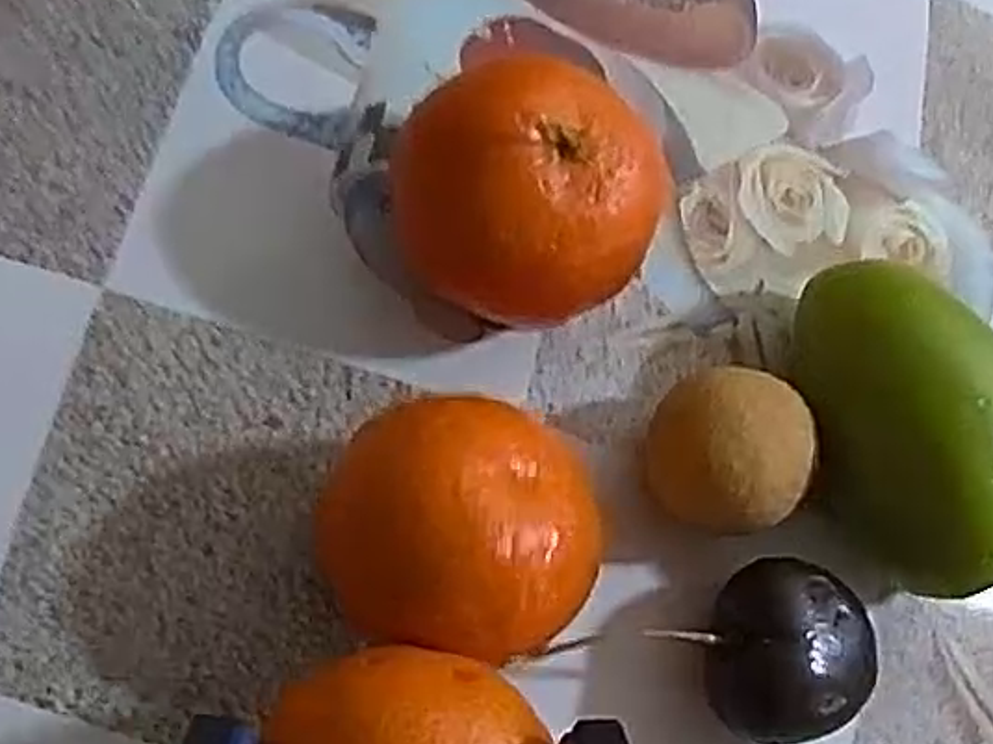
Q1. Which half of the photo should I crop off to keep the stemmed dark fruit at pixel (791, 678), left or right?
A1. left

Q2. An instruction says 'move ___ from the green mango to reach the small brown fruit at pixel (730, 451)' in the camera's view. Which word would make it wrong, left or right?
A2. right

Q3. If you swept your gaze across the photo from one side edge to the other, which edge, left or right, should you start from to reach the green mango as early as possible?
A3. right

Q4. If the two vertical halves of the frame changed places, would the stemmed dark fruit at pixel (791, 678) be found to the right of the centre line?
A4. no

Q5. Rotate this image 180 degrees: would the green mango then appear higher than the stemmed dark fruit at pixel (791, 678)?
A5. no

